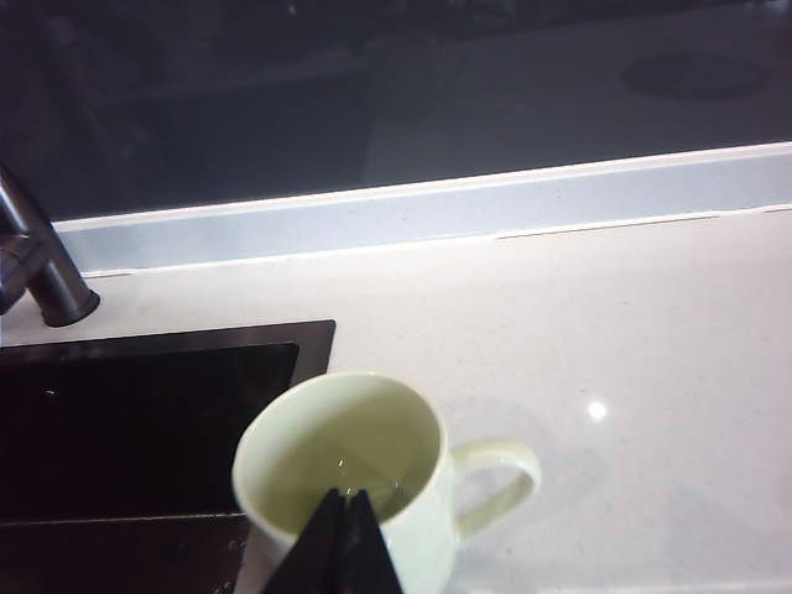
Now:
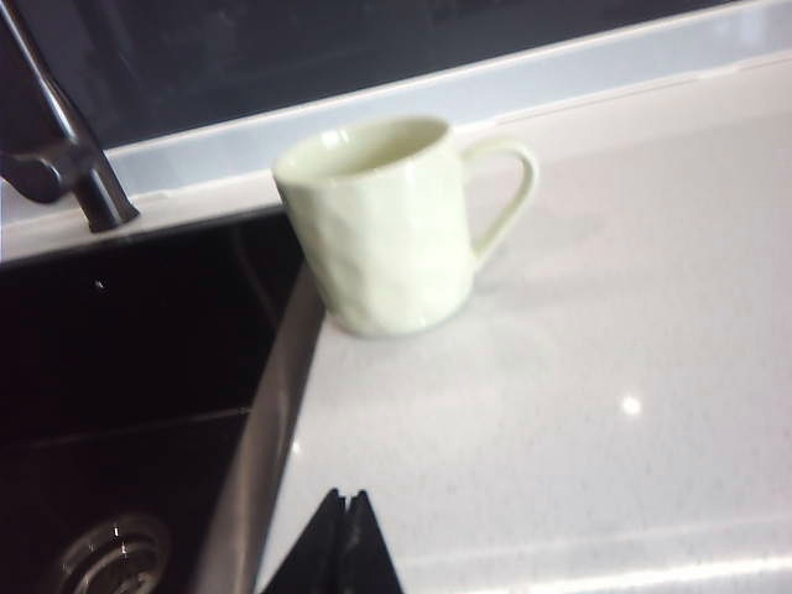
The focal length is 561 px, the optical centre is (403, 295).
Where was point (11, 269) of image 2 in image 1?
out of view
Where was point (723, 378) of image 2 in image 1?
out of view
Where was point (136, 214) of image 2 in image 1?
[96, 304]
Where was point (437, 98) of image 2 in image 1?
[435, 208]
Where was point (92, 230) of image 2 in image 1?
[46, 322]
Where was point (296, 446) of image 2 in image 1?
out of view
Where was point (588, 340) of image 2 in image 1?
out of view
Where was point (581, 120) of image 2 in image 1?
[588, 260]
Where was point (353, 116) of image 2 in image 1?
[342, 217]
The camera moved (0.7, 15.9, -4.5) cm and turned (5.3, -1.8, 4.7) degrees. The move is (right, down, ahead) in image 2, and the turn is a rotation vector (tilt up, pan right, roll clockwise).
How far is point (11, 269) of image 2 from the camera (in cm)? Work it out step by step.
Match in image 1: out of view, so can't triangulate
Depth by eye ≈ 50.3 cm
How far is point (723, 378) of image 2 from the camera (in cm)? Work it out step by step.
Match in image 1: out of view, so can't triangulate
Depth by eye ≈ 22.0 cm
